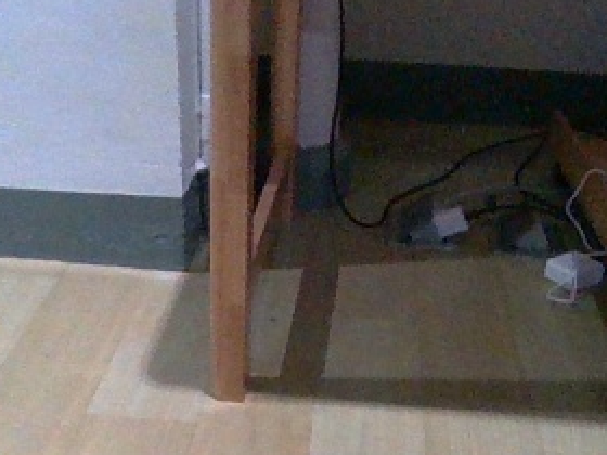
### Can you tell how far the spot at pixel (443,356) is from the camera? Tell me briefly.
About 104.6 cm from the camera.

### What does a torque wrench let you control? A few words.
How tightly a bolt is turned

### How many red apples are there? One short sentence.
There are no red apples in view.

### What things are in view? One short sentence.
A wooden furniture leg, black and white cables, a white plug or adapter, a wall with a dark base strip, and a light wooden floor.

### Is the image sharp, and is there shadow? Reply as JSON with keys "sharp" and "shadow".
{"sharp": false, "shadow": true}

### Which one is closer to the lens, the spot at pixel (159,282) or the spot at pixel (215,219), in this image? Tell me briefly.
Going with the spot at pixel (215,219).

### What's the z-distance of the floor at (419,417) from the camera? Tell me briefly.
Looks like 93.6 cm.

